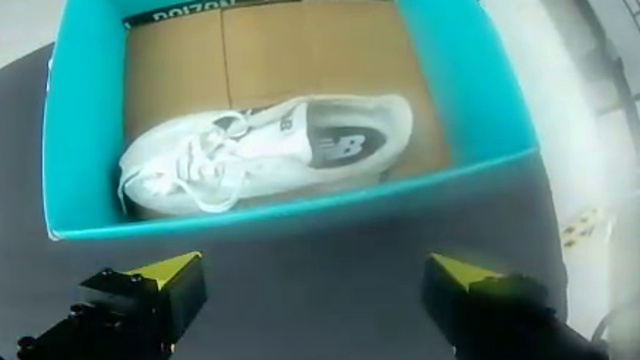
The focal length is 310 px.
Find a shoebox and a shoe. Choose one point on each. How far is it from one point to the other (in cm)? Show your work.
Shoebox: pixel (300, 210), depth: about 18.7 cm
Shoe: pixel (262, 151), depth: about 24.1 cm
Gap in the image plane: about 4.8 cm
Depth gap = 24.1 - 18.7 = 5.4 cm
Straight-line distance = sqrt(gap in the image plane^2 + depth gap^2) = sqrt(4.8^2 + 5.4^2) = 7.2 cm
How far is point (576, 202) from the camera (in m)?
1.270
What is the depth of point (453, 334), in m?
0.075
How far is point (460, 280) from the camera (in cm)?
7.9
